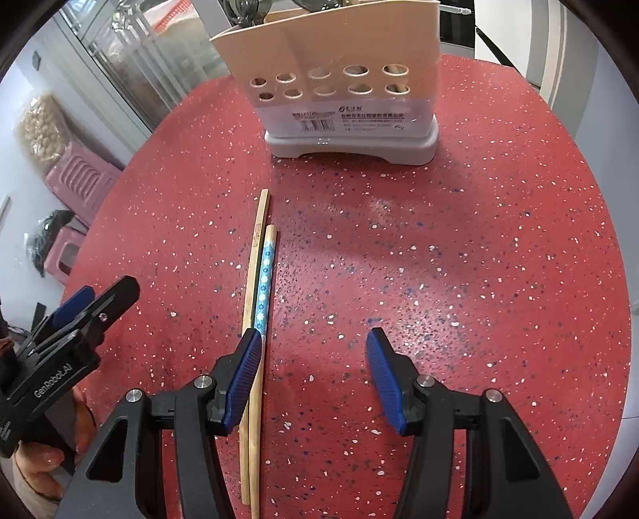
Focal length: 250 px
How far does the point at [314, 403] lie from the point of view of this shot? Round it. Answer in a sentence. It's about 5 inches away.
The beige utensil holder at pixel [340, 80]: less than 3 inches from camera? (yes/no) no
closer to camera: the point at [409, 322] or the point at [407, 403]? Tell me briefly. Closer: the point at [407, 403]
How much further from the camera does the point at [327, 133] appear to be than the point at [442, 401]? Round it. Answer in a sentence. That's about 4 inches.
